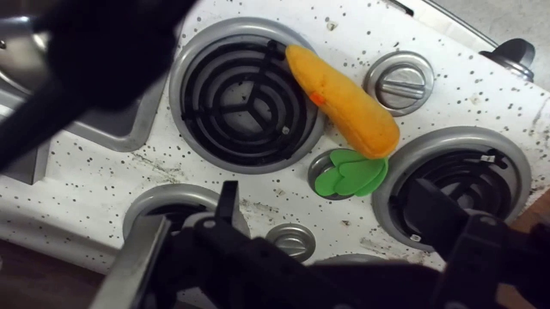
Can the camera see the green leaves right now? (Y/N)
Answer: Y
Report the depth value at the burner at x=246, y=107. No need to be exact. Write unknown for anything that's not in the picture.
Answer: about 252 mm
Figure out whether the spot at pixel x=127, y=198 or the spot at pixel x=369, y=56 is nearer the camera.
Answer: the spot at pixel x=369, y=56
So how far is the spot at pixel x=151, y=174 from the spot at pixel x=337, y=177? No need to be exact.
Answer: about 175 mm
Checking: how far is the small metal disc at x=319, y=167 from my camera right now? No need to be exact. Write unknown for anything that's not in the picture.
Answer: about 276 mm
